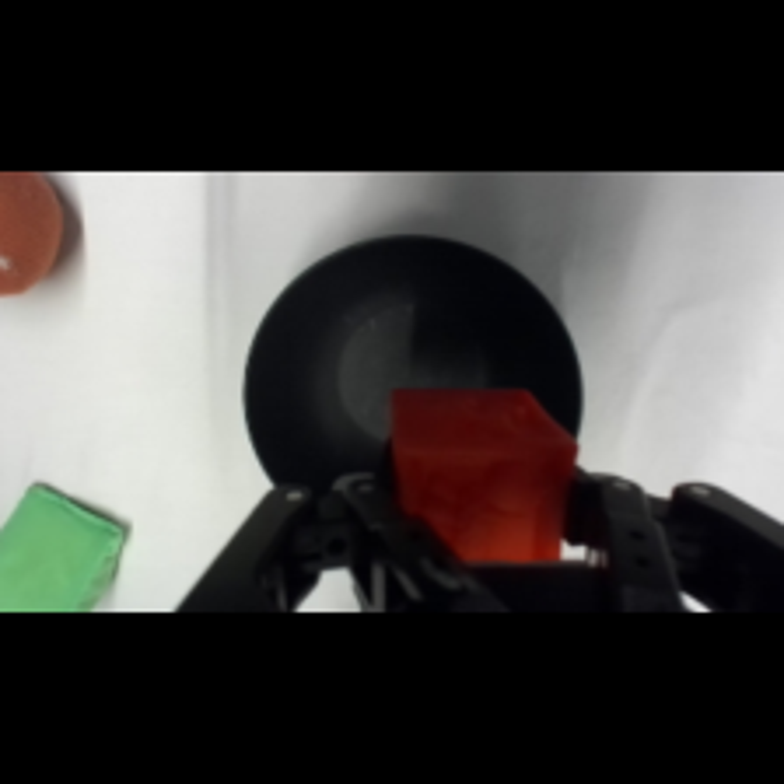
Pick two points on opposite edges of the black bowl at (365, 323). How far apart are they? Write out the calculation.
Real span ≈ 16.0 cm
Edges: (247, 388), (558, 318)
Span in pixels = √((558 - 247)² + (388 - 318)²) = 319 px
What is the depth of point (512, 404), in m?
0.149
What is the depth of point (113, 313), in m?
0.275
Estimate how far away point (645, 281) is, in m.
0.246
